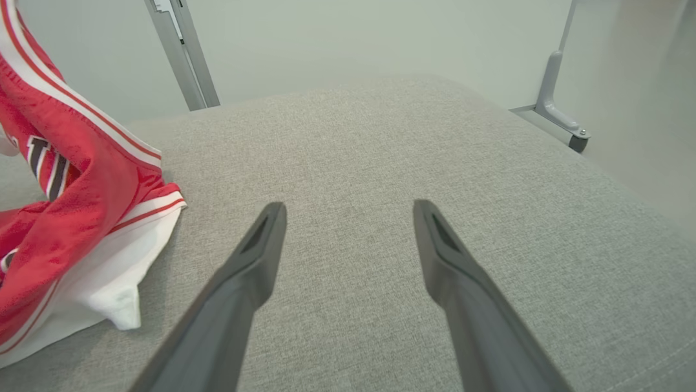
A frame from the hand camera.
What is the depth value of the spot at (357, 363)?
The estimated depth of the spot at (357, 363) from the camera is 18.2 cm.

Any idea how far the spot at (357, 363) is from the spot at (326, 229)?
The distance of the spot at (357, 363) from the spot at (326, 229) is about 9.7 cm.

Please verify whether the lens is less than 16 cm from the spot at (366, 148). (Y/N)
N

